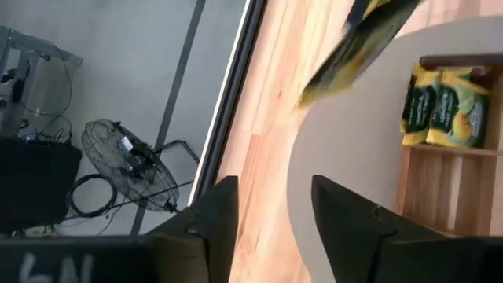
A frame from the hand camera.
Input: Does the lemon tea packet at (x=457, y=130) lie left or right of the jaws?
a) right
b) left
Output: a
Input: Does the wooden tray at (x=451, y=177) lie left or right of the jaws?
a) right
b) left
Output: a
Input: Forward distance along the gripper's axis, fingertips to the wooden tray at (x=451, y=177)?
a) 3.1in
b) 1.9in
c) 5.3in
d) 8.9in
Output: c
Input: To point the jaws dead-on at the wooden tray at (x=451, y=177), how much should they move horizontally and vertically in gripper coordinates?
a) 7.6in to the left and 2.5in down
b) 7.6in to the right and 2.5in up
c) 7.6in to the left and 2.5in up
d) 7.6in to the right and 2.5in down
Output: d
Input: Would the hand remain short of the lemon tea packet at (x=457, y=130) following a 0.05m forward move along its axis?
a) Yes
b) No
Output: a
